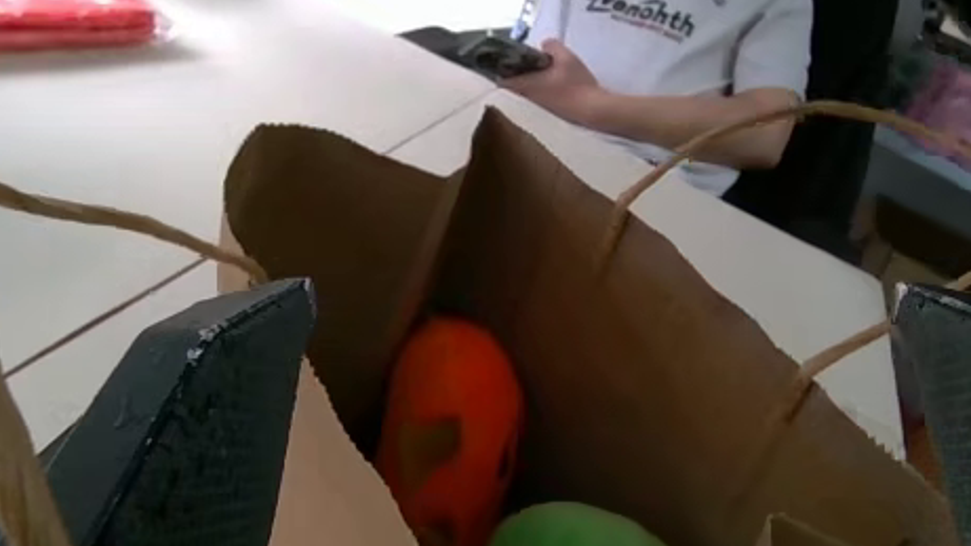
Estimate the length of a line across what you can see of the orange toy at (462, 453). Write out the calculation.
True span ≈ 4.2 cm
Endpoints: (381, 433), (514, 466)
Span in pixels = √((514 - 381)² + (466 - 433)²) = 137 px
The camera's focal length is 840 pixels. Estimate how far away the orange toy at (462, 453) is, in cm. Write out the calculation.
Distance = focal length · true span / span in pixels = 840 · 4.2 / 137 = 25.8 cm
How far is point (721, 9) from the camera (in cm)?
102.6
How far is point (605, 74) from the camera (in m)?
1.081
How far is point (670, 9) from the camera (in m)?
1.040
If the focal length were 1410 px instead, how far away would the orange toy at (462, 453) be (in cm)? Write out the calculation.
Distance = focal length · true span / span in pixels = 1410 · 4.2 / 137 = 43.2 cm
